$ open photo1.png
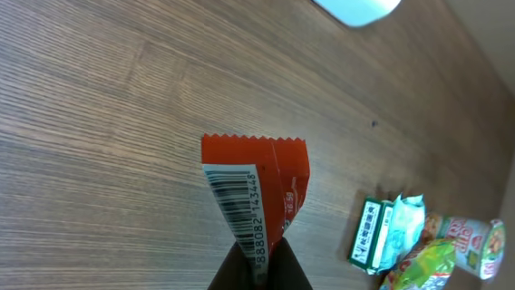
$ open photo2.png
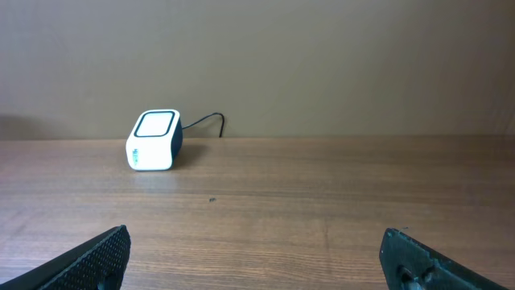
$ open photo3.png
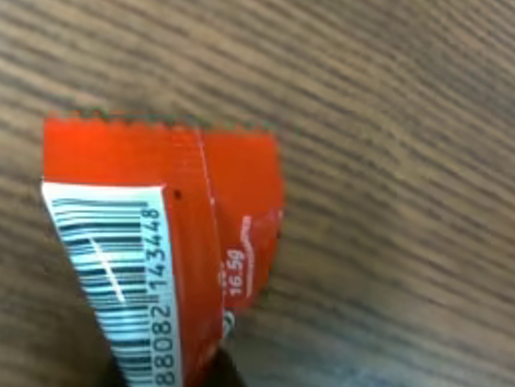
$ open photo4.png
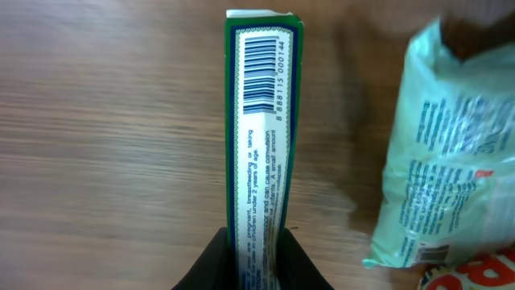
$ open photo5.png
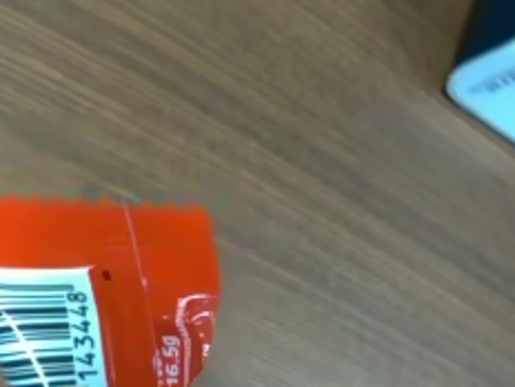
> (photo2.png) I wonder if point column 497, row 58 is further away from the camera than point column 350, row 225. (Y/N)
Y
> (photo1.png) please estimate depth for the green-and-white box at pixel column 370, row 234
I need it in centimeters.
39.7
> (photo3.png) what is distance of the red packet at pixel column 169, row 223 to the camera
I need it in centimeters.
8.4
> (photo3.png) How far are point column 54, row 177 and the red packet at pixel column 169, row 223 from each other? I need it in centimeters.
1.6
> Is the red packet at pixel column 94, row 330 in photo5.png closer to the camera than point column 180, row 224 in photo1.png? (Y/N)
Y
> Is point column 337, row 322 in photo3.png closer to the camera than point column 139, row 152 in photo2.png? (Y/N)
Y
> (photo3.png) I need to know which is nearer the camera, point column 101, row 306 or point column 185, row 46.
point column 101, row 306
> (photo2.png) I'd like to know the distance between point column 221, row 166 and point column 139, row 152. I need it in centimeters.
16.0
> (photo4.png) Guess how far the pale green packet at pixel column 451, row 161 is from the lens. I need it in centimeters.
9.2
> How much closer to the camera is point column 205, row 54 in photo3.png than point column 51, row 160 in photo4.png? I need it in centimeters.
4.6
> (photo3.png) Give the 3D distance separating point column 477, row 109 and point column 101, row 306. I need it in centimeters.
8.3
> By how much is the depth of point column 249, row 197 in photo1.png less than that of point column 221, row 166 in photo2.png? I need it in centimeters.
43.5
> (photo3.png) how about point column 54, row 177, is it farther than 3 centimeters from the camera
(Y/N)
Y
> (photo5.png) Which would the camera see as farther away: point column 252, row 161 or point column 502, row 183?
point column 502, row 183
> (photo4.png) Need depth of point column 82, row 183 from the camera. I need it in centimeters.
15.7
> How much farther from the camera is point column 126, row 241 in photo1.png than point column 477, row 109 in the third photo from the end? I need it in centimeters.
11.2
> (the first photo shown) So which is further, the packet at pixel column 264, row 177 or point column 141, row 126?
point column 141, row 126
